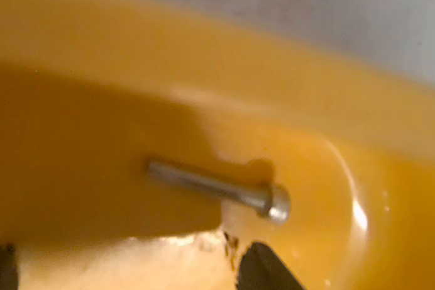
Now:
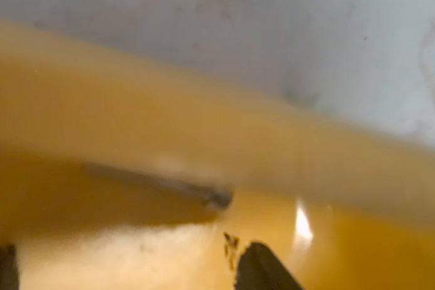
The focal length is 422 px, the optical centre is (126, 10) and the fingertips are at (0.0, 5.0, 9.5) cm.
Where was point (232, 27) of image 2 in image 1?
[292, 30]
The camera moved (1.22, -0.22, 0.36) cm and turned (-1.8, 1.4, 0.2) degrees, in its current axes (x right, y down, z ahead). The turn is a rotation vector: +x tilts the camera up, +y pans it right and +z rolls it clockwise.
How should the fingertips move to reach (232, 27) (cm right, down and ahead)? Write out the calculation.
Match in image 1: (292, 30)
Lens distortion: small
Corrected for the turn = (292, 30) rotated by (1.8, -1.4, -0.2) degrees = (280, 16)
Shift in x = 280 - 232 = 48 px
Pixels from centre = 280 - 126 = 154 px
Depth = (focal length · move right - pixels from centre · move ahead) / shift = (422 · 1.22 - 154 · 0.36) / 48 = (514.84 - 55.44) / 48 = 459.4 / 48 = 9.6 cm
Right of the camera = (x - centre x) · depth / focal length = (232 - 126) · 9.6 / 422 = 2.4 cm
Down from the camera = (y - centre y) · depth / focal length = (27 - 10) · 9.6 / 422 = 0.4 cm
From the fingertips = (right, down, depth) - fingertips = (2.4, 0.4, 9.6) - (0.0, 5.0, 9.5) = (2.4, -4.6, 0.1) cm
Between the fingers? no
